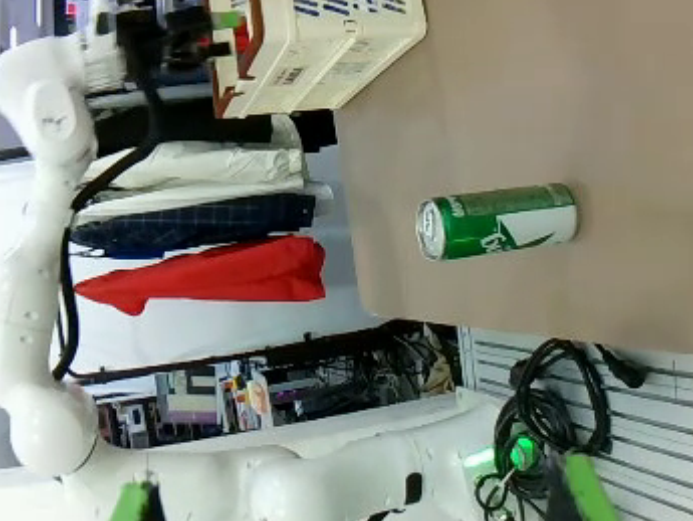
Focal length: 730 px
| the green can at x=497, y=222 depth | 57 centimeters |
| the green can at x=497, y=222 ↔ point x=591, y=375 distance | 35 centimeters |
| estimated 3D distance, point x=129, y=192 to point x=276, y=270 | 50 centimeters |
| point x=523, y=198 compared to point x=129, y=192, nearer | point x=523, y=198 |
| point x=238, y=385 z distance from camera | 343 centimeters |
| true distance point x=414, y=413 to point x=238, y=385 | 140 centimeters |
| distance from camera to point x=591, y=375 | 82 centimeters |
| more distant of point x=414, y=413 / point x=511, y=306 | point x=414, y=413 |
